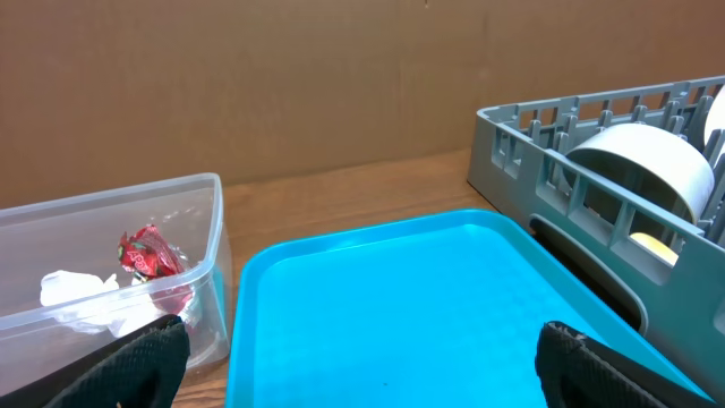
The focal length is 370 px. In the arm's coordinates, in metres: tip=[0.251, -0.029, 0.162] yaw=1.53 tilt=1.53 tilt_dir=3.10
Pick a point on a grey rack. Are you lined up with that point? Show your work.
Grey rack: pixel (675, 323)
Where the gripper would land, going straight down: below the picture
Error right in the picture: about 0.211 m
Error up in the picture: about 0.118 m
Picture right, in the arm's axes = (cos(yaw), sin(yaw)) = (cos(1.53), sin(1.53)) = (0.041, 0.999)
Picture up, in the arm's axes = (-sin(yaw), cos(yaw)) = (-0.999, 0.041)
Move = error right * picture right + error up * picture up = 0.211 * (0.041, 0.999) + 0.118 * (-0.999, 0.041) = (-0.109, 0.216) m
Target = tip + move = (0.251, -0.029) + (-0.109, 0.216) = (0.142, 0.187) m
Distance to move = sqrt((-0.109)^2 + 0.216^2) = 0.242 m
Lined up (within 0.02 m)? 0.242 >= 0.02, so no
